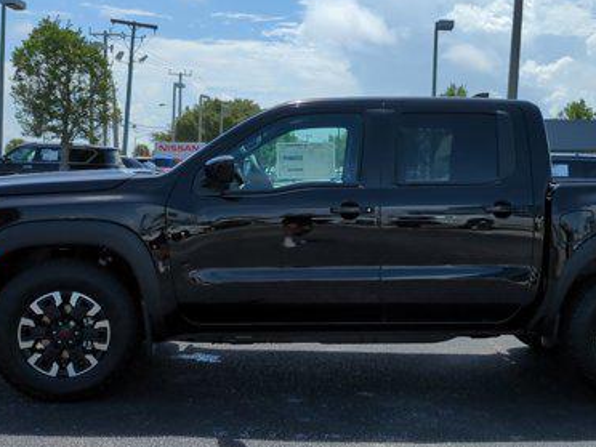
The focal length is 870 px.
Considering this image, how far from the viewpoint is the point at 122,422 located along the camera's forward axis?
16.3 ft

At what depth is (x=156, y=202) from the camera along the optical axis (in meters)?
5.24

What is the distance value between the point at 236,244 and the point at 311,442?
1.28 metres

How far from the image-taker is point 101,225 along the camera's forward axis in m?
5.22

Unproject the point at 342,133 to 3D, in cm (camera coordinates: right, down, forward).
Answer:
(27, -55, 537)

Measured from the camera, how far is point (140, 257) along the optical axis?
5211mm

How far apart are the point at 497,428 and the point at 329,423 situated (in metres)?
0.95

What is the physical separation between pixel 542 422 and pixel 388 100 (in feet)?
7.03

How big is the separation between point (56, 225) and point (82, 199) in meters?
0.21

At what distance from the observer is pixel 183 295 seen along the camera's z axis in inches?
206

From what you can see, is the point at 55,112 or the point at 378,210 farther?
the point at 55,112

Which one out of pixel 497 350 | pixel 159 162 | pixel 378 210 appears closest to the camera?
pixel 378 210

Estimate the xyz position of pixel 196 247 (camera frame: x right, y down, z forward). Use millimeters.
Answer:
(-595, 142, 5206)

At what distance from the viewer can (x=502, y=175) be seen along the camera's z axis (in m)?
5.28

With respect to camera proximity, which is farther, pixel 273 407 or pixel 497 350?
pixel 497 350

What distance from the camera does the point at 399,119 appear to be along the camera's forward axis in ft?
17.6

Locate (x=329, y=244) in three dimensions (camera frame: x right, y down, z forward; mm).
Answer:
(186, 123, 5176)

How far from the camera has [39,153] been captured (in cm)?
2529

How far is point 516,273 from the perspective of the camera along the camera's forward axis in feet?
17.0

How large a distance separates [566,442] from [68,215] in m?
3.10

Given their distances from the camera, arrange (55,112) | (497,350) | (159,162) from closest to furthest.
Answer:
(497,350) < (159,162) < (55,112)

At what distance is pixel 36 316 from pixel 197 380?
47.6 inches

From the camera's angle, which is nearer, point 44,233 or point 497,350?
point 44,233
